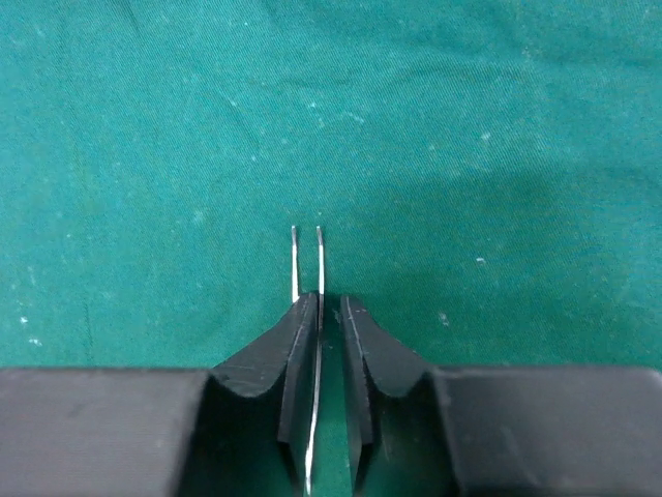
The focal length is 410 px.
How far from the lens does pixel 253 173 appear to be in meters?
0.146

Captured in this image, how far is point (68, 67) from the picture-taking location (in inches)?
5.79

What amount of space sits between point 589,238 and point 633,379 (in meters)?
0.123

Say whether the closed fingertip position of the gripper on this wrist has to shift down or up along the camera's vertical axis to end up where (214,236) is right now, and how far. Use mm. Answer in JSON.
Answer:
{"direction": "up", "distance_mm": 23}

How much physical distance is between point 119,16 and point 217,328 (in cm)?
11.8

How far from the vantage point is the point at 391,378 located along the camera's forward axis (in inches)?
2.90

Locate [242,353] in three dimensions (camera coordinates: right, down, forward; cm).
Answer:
(-1.9, 2.3, 8.9)

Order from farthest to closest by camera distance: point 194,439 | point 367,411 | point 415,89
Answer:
1. point 415,89
2. point 367,411
3. point 194,439

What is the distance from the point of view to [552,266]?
0.458ft

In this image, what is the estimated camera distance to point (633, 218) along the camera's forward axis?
13.5cm

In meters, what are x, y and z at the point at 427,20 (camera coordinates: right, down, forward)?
(0.033, -0.076, 0.135)

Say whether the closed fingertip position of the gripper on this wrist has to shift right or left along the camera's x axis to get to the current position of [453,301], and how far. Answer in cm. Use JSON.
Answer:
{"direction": "right", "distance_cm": 4.7}

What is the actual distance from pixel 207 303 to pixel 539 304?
0.393ft

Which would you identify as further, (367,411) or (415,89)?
(415,89)

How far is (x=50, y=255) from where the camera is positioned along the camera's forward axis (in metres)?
0.156

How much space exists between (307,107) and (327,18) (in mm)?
30

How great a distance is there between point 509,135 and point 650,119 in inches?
1.76

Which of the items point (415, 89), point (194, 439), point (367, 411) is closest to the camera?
point (194, 439)

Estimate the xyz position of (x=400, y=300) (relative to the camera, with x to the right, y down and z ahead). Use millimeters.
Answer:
(26, 19, 146)

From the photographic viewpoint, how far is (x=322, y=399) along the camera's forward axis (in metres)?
0.153

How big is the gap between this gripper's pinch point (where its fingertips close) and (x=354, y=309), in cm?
2.7

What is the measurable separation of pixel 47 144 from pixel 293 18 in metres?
0.103

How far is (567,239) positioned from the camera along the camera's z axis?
0.453ft

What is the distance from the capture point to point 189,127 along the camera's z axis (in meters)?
0.146

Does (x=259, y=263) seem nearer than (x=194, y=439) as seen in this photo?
No

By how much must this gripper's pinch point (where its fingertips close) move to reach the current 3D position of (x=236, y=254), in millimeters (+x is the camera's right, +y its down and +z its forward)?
(-31, -16, 1)
